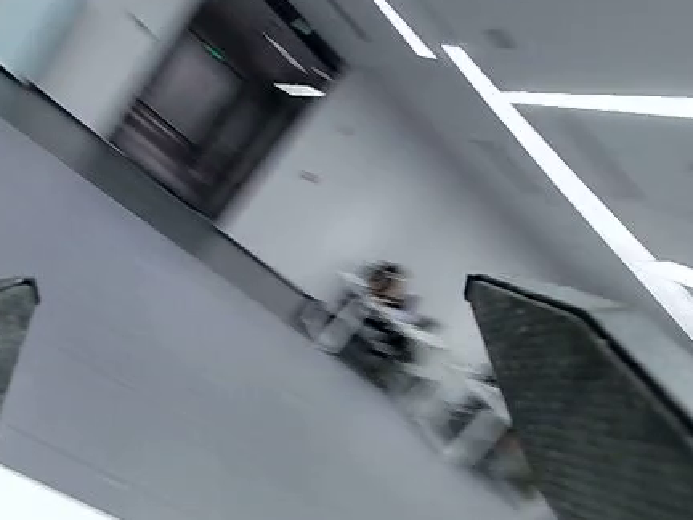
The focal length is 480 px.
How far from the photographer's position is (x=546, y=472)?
0.089 m

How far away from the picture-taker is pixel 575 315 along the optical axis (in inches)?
3.32

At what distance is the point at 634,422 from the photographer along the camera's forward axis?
75 mm

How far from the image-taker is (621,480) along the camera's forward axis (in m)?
0.076

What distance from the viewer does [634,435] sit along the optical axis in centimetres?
7.5

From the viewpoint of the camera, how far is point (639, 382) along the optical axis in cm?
7.4

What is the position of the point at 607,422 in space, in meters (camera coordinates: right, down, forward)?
(0.039, 0.025, 0.078)

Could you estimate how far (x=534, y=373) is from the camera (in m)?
0.091

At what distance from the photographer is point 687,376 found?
0.074m

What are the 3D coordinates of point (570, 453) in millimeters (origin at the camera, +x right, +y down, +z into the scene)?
(36, 32, 85)

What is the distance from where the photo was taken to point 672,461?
0.229 feet

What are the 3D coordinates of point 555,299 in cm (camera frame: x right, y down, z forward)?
(3.5, 0.7, 8.9)
